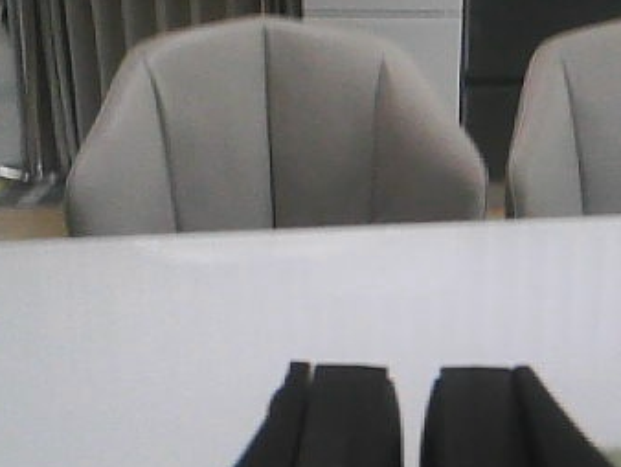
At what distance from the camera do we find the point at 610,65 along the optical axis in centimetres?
118.4

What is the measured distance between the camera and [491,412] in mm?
102

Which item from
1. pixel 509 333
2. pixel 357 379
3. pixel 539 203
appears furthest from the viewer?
pixel 539 203

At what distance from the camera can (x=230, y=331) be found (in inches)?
26.42

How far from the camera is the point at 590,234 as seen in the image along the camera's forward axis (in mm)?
852

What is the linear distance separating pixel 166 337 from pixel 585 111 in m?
0.722

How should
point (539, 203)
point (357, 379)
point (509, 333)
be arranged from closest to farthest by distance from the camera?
point (357, 379)
point (509, 333)
point (539, 203)

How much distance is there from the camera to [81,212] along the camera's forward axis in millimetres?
1022

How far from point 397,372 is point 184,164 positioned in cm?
59.2

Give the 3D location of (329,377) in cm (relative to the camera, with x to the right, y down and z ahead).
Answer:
(0.2, 1.7, 10.9)

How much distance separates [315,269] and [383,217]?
0.363 meters

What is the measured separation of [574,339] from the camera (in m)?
0.635

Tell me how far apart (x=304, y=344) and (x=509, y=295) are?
182 millimetres

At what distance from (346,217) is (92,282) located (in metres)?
0.444

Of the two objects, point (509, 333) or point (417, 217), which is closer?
point (509, 333)

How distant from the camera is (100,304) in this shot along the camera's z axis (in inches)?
28.84

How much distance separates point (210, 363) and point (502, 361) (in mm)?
198

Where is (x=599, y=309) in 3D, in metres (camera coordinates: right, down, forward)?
(0.224, 0.060, 0.682)

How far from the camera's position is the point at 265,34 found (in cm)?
117.6

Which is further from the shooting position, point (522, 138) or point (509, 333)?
point (522, 138)

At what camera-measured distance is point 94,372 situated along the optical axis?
2.035 ft

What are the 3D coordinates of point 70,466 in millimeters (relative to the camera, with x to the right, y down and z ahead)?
(-129, 126, 515)
